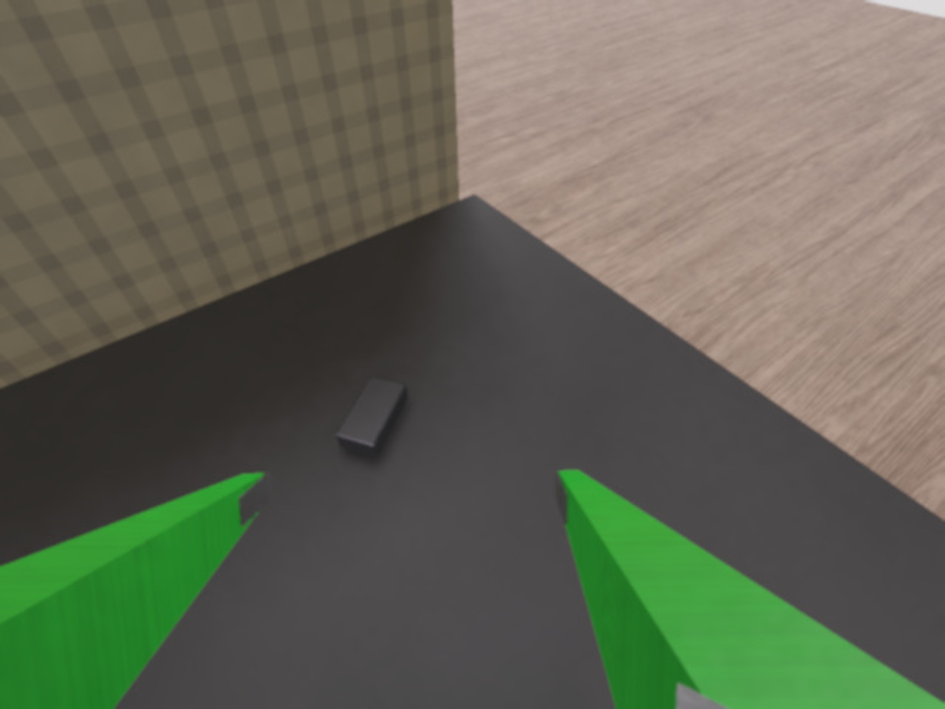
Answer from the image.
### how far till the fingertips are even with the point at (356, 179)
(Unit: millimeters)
340 millimeters more.

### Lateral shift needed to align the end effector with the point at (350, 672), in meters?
It comes to 0.038 meters left.

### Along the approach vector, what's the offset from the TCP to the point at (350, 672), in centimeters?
6.5 centimeters along the approach axis.

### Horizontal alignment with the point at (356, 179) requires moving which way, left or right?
Left.

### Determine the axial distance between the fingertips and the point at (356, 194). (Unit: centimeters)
About 34.8 centimeters.

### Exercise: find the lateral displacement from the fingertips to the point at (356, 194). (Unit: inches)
Roughly 3.7 inches left.

